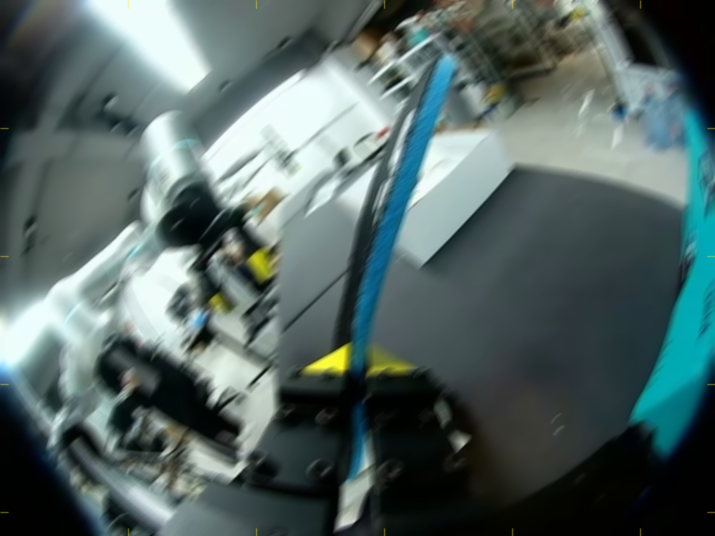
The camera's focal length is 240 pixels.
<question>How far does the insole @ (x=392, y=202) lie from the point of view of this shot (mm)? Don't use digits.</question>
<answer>Seventy-two millimetres</answer>
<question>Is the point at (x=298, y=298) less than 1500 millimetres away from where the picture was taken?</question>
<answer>Yes</answer>
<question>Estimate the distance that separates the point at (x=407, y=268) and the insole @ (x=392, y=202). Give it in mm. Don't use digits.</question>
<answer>Three hundred sixty-six millimetres</answer>
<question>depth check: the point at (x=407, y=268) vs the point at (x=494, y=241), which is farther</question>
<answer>The point at (x=407, y=268)</answer>
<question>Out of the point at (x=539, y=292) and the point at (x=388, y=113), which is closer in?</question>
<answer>The point at (x=539, y=292)</answer>
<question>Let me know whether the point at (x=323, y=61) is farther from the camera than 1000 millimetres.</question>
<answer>Yes</answer>
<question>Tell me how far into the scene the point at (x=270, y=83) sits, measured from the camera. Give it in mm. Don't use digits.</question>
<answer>Three thousand four hundred twenty-three millimetres</answer>
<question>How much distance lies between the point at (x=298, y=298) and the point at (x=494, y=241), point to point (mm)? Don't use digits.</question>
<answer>Five hundred sixteen millimetres</answer>
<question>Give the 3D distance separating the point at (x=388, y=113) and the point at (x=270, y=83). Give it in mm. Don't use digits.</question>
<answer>Two thousand five hundred sixty millimetres</answer>
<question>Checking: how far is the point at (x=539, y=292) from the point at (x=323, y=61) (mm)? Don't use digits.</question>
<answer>Five thousand four hundred ninety-one millimetres</answer>
